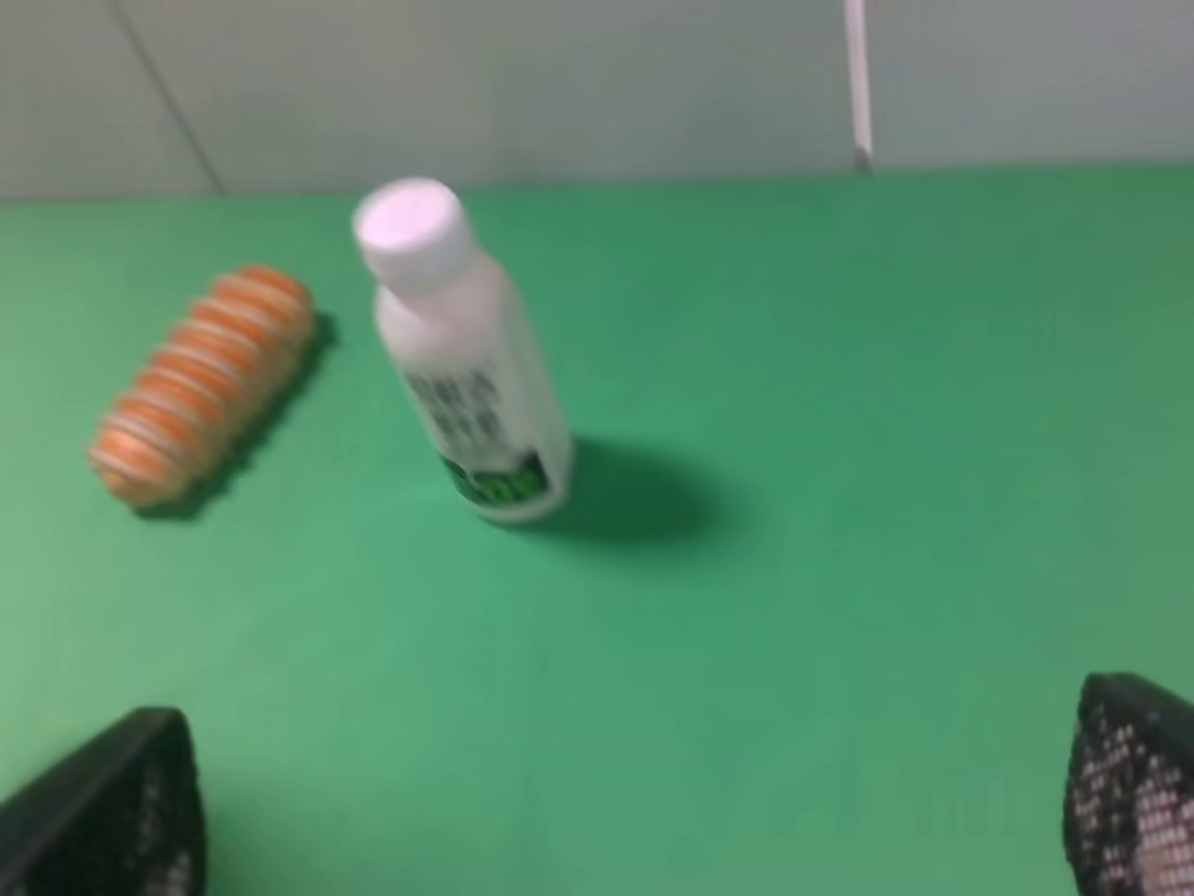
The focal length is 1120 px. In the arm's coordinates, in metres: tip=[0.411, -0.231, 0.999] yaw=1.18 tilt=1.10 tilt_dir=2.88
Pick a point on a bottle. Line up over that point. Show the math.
Bottle: at (454, 325)
Going straight down, the gripper lands: below the image
Offset right in the image ~ -0.097 m
Offset up in the image ~ 0.246 m
Image right, in the arm's axes = (cos(yaw), sin(yaw)) = (cos(1.18), sin(1.18)) = (0.381, 0.925)
Image up, in the arm's axes = (-sin(yaw), cos(yaw)) = (-0.925, 0.381)
Move = offset right * image right + offset up * image up = -0.097 * (0.381, 0.925) + 0.246 * (-0.925, 0.381) = (-0.265, 0.004) m
Goal = tip + move = (0.411, -0.231) + (-0.265, 0.004) = (0.146, -0.227) m
Length of the move = sqrt((-0.265)**2 + 0.004**2) = 0.265 m
Lined up before the move (within 0.02 m)? 0.265 >= 0.02, so no
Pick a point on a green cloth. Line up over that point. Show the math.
Green cloth: at (881, 411)
Going straight down, the gripper lands: below the image
Offset right in the image ~ 0.054 m
Offset up in the image ~ 0.279 m
Image right, in the arm's axes = (cos(yaw), sin(yaw)) = (cos(1.18), sin(1.18)) = (0.381, 0.925)
Image up, in the arm's axes = (-sin(yaw), cos(yaw)) = (-0.925, 0.381)
Move = offset right * image right + offset up * image up = 0.054 * (0.381, 0.925) + 0.279 * (-0.925, 0.381) = (-0.238, 0.156) m
Goal = tip + move = (0.411, -0.231) + (-0.238, 0.156) = (0.173, -0.075) m
Length of the move = sqrt((-0.238)**2 + 0.156**2) = 0.285 m
Lined up before the move (within 0.02 m)? 0.285 >= 0.02, so no
